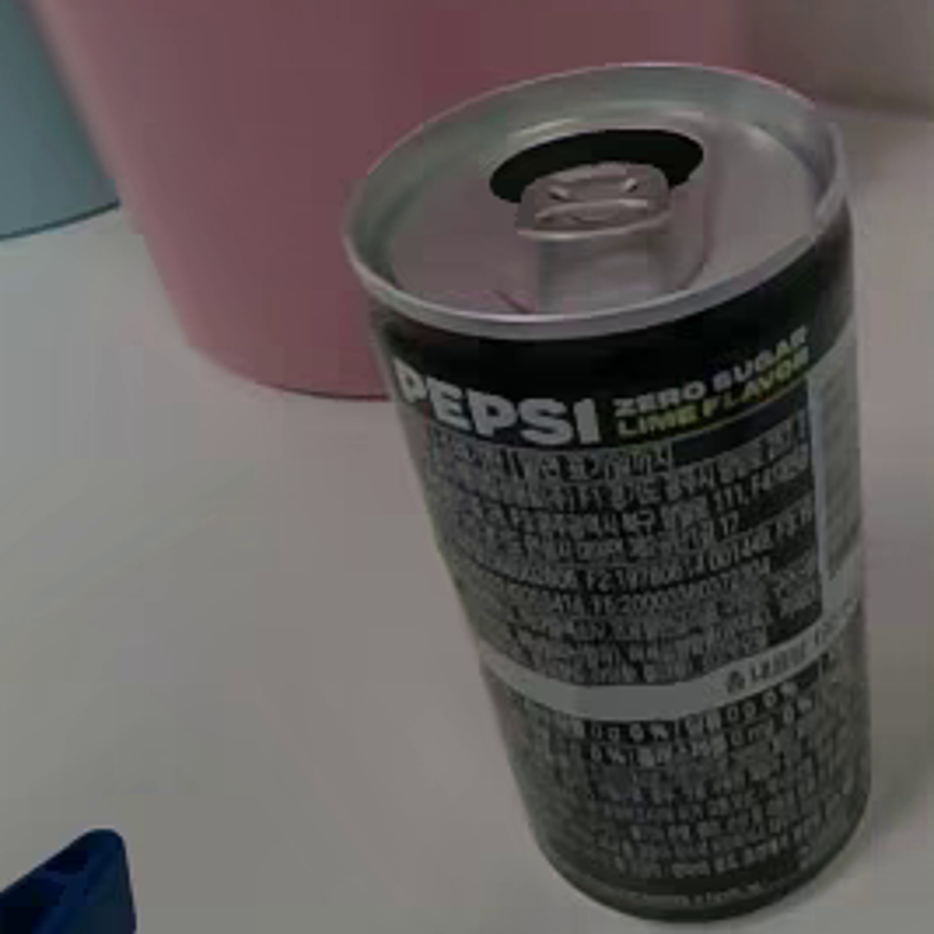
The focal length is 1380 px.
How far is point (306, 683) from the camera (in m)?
0.235
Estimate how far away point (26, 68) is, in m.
0.341
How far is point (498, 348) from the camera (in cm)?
13.0
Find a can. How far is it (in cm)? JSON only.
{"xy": [620, 376], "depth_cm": 13.1}
